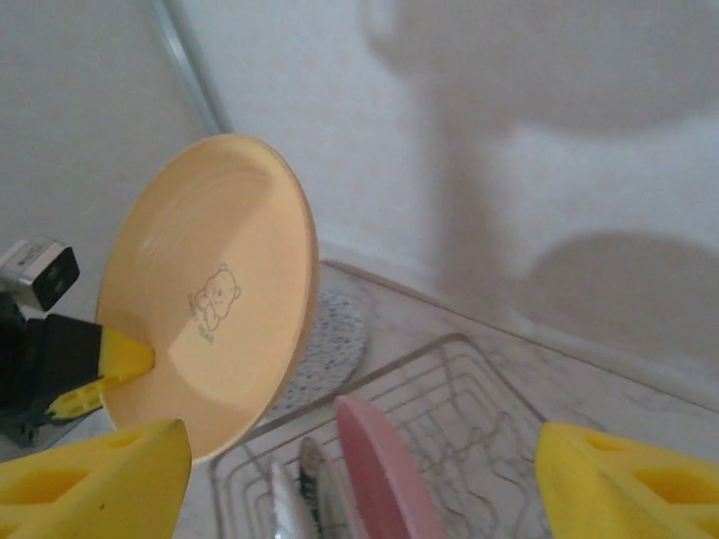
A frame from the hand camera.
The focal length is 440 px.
Are the gripper fingertips closer than 4 in to the plain orange round plate located at (210, 277)?
no

Across and up/down, how far is the pink plate located at (396, 504) from where the TCP is pointing?
right 0.9 in; down 7.6 in

How far to go forward till I'm level with the pink plate located at (396, 504)?
5.3 in

